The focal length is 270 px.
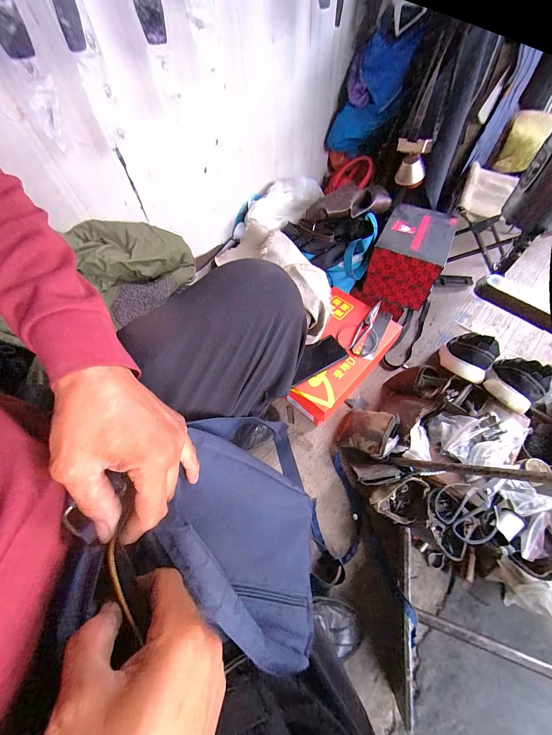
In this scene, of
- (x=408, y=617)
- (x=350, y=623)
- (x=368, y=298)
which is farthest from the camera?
(x=368, y=298)

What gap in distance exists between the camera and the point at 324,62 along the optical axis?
23.74 inches

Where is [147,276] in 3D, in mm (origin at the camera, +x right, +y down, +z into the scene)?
(-249, -176, 515)

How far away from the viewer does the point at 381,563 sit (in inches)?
20.34

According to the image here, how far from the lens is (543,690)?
411 millimetres

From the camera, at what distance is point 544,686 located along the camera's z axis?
0.41 metres

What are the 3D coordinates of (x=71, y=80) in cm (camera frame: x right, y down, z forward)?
(-27.0, -37.9, 35.2)

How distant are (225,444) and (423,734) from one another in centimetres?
57.8

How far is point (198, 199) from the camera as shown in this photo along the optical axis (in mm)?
707

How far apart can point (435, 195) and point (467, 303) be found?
318 millimetres

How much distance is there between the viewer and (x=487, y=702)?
16.42 inches

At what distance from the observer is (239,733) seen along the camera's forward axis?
0.19 m

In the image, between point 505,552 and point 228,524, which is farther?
point 505,552

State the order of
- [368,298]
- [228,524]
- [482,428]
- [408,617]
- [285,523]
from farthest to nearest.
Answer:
[368,298], [482,428], [408,617], [285,523], [228,524]

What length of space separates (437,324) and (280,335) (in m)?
0.66

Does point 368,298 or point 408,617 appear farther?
point 368,298

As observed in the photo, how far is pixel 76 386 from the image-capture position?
18.2cm

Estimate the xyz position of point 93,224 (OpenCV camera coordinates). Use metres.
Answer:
(-0.320, -0.251, 0.468)

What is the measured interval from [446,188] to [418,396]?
55.9 centimetres

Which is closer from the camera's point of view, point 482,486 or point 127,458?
point 127,458

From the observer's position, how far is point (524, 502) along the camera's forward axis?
470 mm

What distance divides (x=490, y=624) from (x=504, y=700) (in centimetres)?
8.7

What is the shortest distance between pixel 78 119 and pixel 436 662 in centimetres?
103.1
